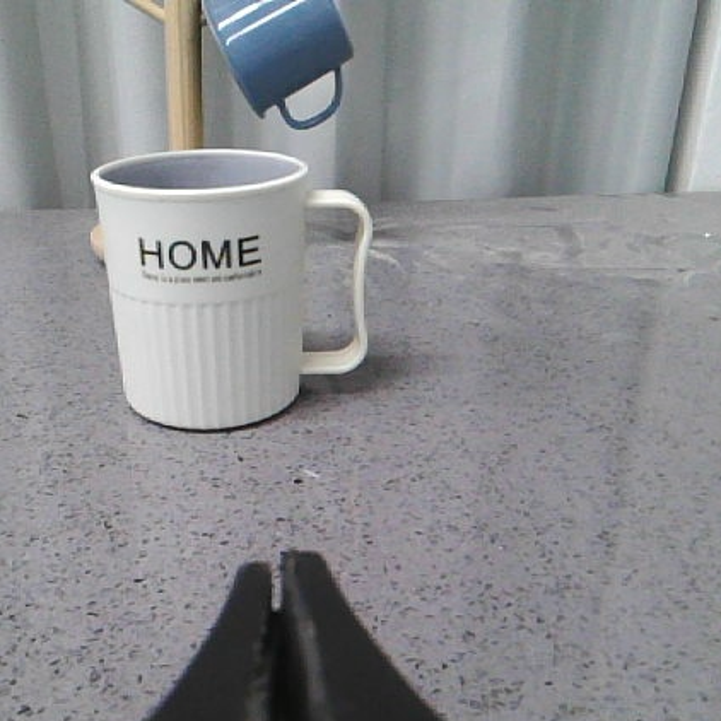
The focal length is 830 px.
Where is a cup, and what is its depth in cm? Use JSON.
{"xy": [205, 226], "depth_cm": 28.8}
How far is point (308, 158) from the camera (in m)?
0.67
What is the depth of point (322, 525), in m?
0.27
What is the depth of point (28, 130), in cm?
66.3
